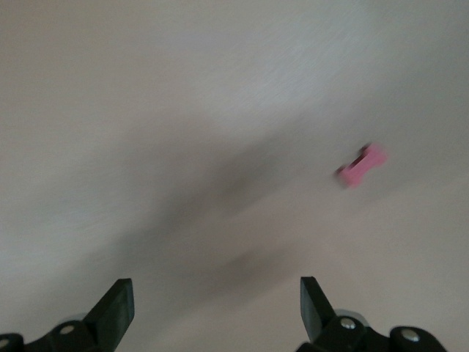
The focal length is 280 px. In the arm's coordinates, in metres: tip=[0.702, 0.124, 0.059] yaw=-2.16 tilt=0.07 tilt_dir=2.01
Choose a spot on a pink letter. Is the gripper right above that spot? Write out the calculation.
Pink letter: pixel (360, 165)
Where the gripper would land: (224, 238)
Offset right in the image ≈ 0.103 m
Offset up in the image ≈ 0.059 m
Image right, in the arm's axes = (cos(yaw), sin(yaw)) = (cos(-2.16), sin(-2.16)) = (-0.556, -0.831)
Image up, in the arm's axes = (-sin(yaw), cos(yaw)) = (0.831, -0.556)
Move = offset right × image right + offset up × image up = 0.103 × (-0.556, -0.831) + 0.059 × (0.831, -0.556) = (-0.008, -0.118) m
New position = tip + move = (0.702, 0.124) + (-0.008, -0.118) = (0.694, 0.006) m
Distance to move = √((-0.008)² + (-0.118)²) = 0.118 m
Lined up (within 0.02 m)? 0.118 ≥ 0.02, so no
